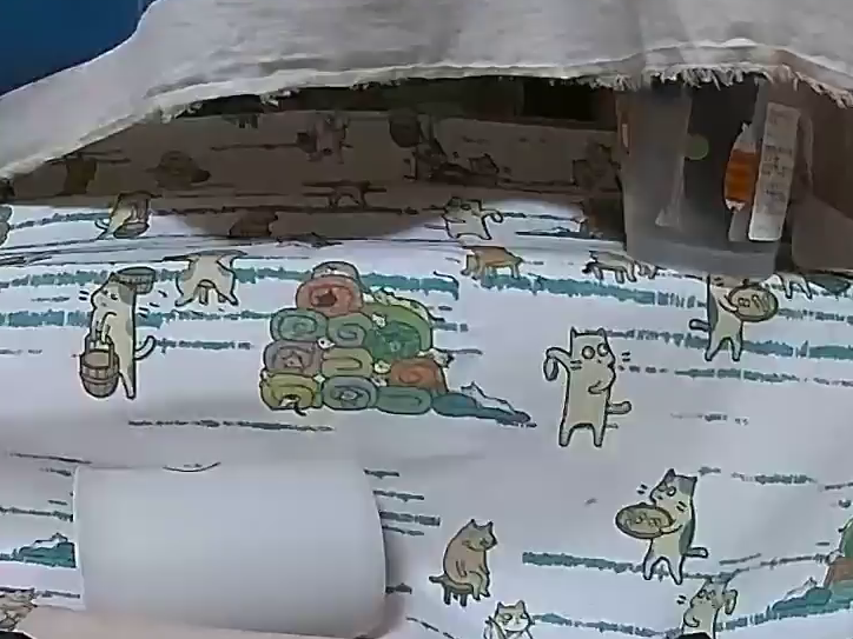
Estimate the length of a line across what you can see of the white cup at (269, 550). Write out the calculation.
Actual size ≈ 10.9 cm
Opposite edges: (77, 555), (383, 548)
Size in pixels = √((383 − 77)² + (555 − 548)²) = 306 px
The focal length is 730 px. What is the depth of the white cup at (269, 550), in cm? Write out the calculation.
Distance = focal length × actual size / size in pixels = 730 × 10.9 / 306 = 26.0 cm
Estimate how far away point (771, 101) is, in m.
0.24
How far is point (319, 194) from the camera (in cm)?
38.6
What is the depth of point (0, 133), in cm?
34.5
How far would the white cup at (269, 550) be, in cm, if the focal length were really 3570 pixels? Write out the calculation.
Distance = focal length × actual size / size in pixels = 3570 × 10.9 / 306 = 127.2 cm
